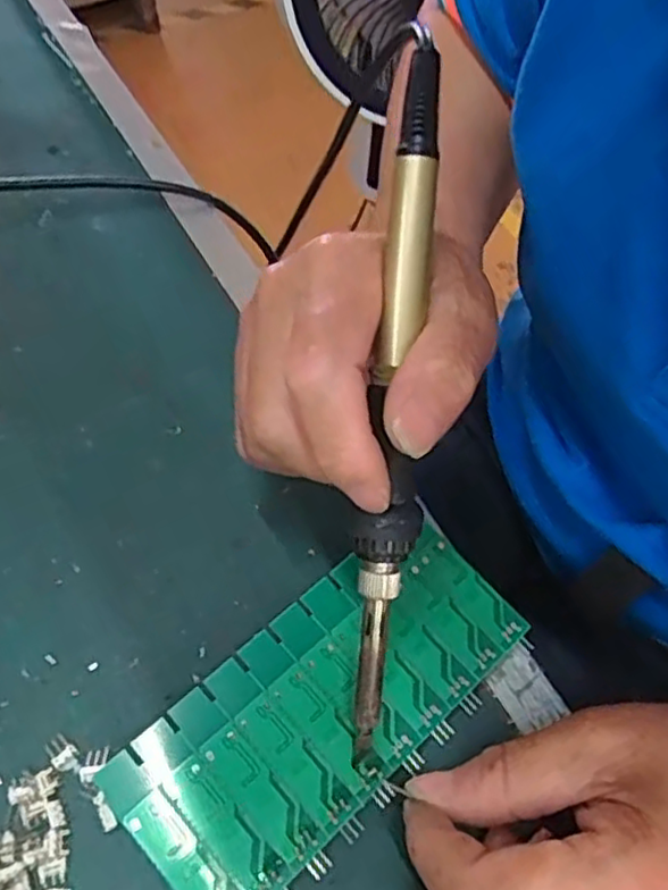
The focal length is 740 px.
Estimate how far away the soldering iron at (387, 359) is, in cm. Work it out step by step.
Edges: (411, 21), (383, 682)
Real span across the view ≈ 19.6 cm
Span in the image = √((411 - 383)² + (682 - 21)²) = 662 px
Depth = focal length · real span / span in the image = 740 · 19.6 / 662 = 21.9 cm
